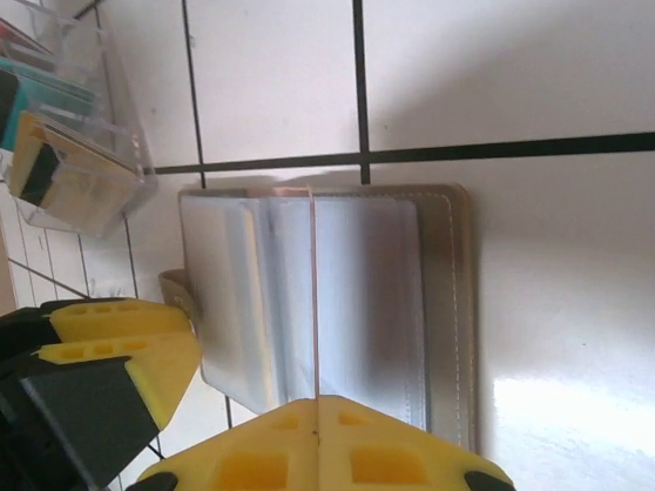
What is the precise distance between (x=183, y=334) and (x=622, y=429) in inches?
6.44

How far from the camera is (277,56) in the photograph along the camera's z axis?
169mm

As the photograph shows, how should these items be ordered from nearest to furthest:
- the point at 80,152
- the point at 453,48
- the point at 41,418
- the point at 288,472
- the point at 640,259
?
the point at 288,472 → the point at 640,259 → the point at 453,48 → the point at 41,418 → the point at 80,152

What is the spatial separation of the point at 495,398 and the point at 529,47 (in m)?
0.09

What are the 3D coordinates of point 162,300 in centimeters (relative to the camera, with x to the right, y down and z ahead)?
(-9.9, 3.3, 27.4)

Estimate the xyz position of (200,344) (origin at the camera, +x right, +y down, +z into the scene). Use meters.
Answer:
(-0.065, 0.051, 0.233)

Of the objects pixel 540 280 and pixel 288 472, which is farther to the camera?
pixel 540 280

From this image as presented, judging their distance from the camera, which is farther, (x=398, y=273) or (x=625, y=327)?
(x=398, y=273)

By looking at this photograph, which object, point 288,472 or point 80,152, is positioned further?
point 80,152

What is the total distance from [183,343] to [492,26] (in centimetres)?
16.5

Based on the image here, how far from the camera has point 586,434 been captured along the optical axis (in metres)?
0.12

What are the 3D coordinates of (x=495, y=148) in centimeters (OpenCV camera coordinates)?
(4.3, -2.5, 11.9)

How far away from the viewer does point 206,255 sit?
0.21 metres

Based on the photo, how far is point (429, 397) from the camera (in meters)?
0.14

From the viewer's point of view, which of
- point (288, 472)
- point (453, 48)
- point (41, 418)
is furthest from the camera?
point (41, 418)

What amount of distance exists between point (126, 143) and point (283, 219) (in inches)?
5.10

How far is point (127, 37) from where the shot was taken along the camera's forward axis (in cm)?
24.7

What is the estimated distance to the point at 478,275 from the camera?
12.9 centimetres

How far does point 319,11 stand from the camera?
0.497 feet

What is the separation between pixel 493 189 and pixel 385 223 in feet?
0.11

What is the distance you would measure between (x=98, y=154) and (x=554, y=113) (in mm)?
213

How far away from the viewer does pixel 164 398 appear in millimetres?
186

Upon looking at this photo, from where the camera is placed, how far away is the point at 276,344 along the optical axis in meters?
0.19
